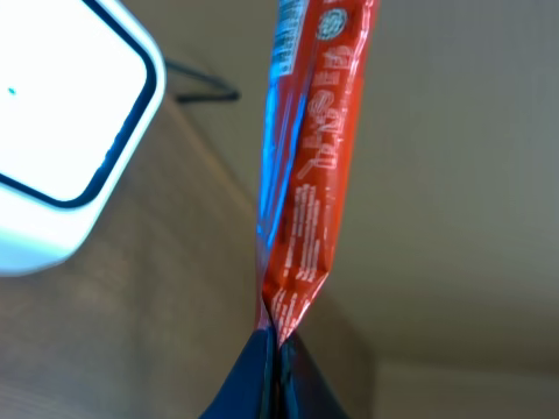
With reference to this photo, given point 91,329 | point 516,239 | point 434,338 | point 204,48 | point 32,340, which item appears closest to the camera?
point 32,340

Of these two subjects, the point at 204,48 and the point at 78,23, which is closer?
the point at 78,23

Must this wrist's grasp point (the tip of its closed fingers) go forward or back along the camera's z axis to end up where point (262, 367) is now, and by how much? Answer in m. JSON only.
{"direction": "back", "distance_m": 0.023}

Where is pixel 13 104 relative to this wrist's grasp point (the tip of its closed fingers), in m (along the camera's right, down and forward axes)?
(-0.100, -0.075, 0.046)

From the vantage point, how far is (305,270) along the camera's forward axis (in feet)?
0.290

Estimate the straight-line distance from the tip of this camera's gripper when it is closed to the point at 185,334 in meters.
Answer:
0.242

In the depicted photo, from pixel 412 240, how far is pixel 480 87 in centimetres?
20.3

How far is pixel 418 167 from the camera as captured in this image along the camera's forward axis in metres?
0.329

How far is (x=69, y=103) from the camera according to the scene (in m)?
0.157

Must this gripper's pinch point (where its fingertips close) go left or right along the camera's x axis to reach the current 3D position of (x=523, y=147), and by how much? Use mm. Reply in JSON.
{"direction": "right", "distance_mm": 187}

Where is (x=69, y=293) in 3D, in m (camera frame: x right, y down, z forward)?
(-0.128, 0.052, 0.228)

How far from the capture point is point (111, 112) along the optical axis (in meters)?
0.171

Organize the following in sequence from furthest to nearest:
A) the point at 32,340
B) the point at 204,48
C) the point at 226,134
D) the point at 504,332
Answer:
the point at 504,332
the point at 226,134
the point at 204,48
the point at 32,340

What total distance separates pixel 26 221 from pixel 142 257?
132 millimetres

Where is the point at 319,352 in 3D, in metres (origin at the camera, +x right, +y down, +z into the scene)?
(0.058, 0.207, 0.548)

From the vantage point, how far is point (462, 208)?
0.360m

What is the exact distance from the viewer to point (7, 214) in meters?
0.147

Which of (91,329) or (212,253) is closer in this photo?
(91,329)

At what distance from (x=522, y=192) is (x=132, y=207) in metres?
0.322

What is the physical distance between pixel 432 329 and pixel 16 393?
569 millimetres

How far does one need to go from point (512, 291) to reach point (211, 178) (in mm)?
388

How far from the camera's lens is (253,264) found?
417 mm

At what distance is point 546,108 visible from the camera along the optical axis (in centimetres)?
25.7

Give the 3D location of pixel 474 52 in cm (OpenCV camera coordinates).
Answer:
(12.3, -9.9, 23.7)

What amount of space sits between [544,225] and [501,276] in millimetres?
108

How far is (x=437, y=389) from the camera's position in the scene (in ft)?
2.304

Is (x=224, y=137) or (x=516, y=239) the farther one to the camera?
(x=516, y=239)
